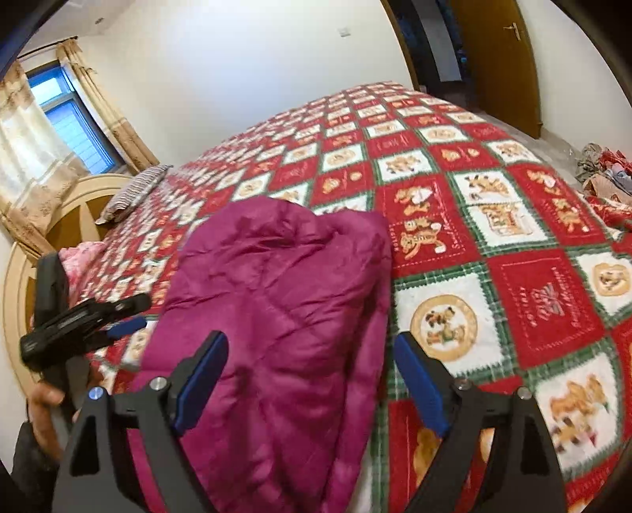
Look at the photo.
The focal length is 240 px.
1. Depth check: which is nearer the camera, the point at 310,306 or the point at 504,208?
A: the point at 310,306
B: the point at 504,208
A
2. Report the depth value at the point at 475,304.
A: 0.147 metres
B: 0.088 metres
A
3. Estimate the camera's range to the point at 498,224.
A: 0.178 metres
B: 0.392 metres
A
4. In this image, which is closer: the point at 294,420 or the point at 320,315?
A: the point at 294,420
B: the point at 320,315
A
